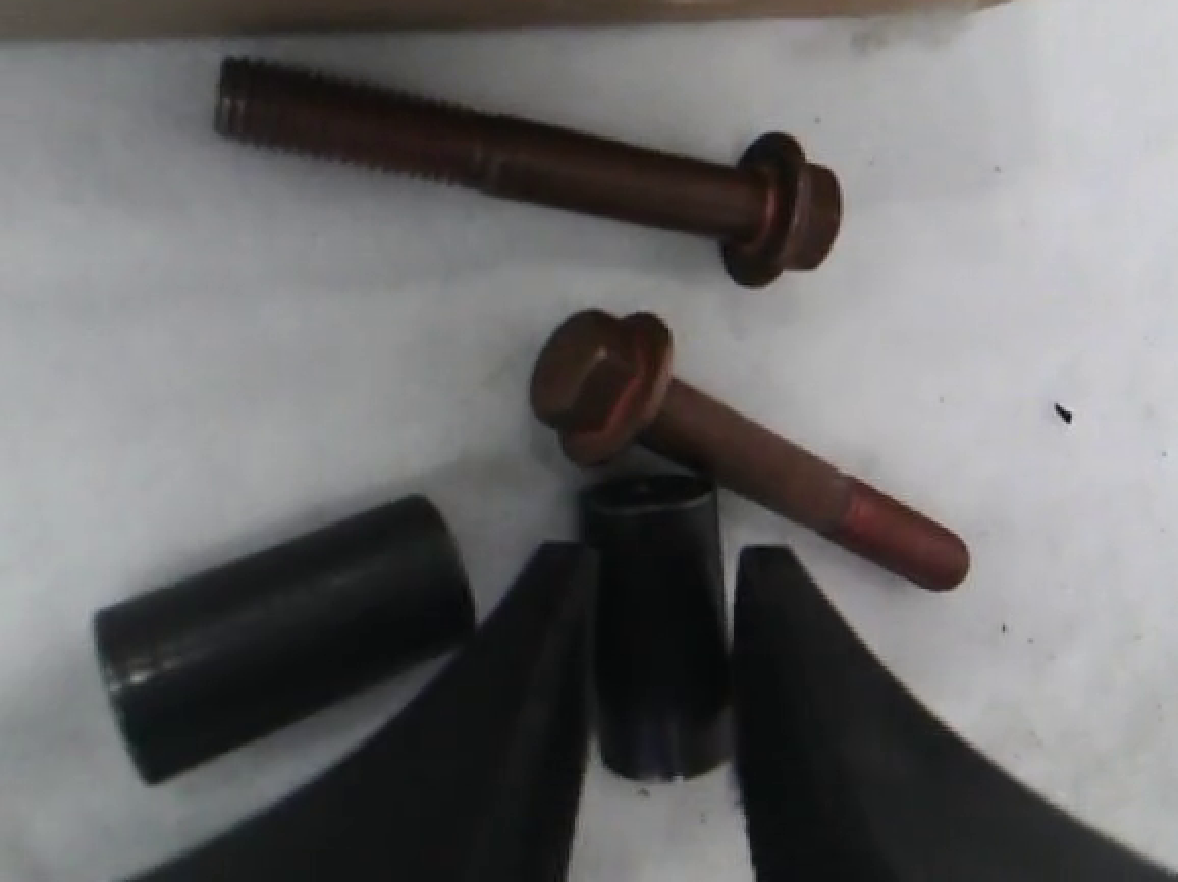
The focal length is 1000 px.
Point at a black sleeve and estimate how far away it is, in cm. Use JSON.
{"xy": [653, 656], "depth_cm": 11.1}
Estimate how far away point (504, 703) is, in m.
0.08
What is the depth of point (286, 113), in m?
0.10
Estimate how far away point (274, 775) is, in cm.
11.4
